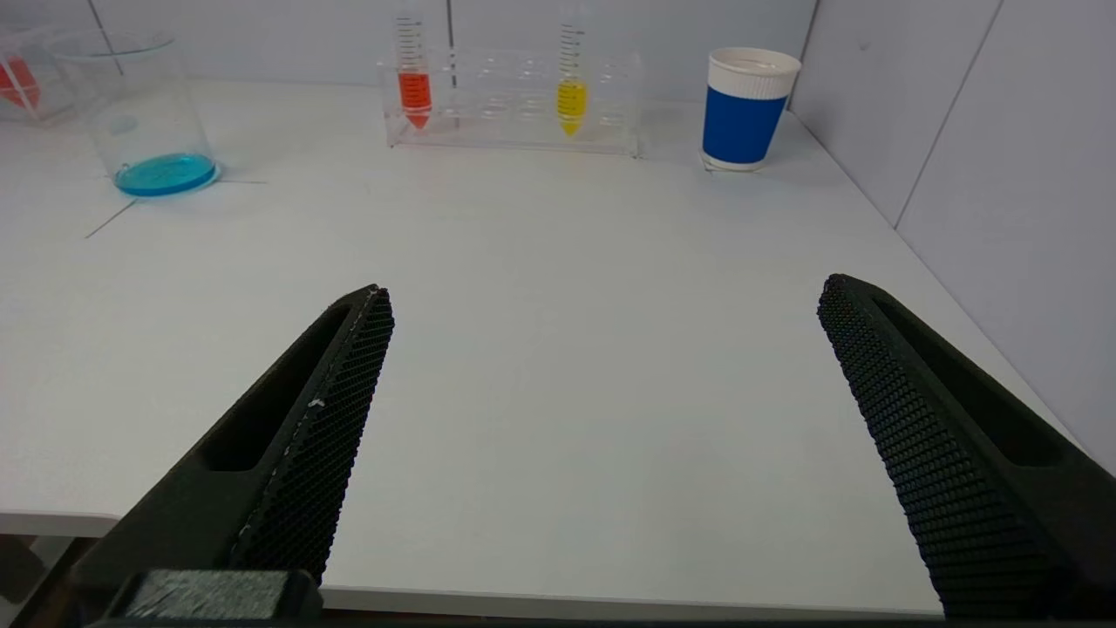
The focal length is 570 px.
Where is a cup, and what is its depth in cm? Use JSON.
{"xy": [753, 72], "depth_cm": 45.5}
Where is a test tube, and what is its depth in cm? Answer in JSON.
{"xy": [412, 71], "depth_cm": 51.5}
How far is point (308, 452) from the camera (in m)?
0.084
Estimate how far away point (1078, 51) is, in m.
0.294
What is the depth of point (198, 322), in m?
0.324
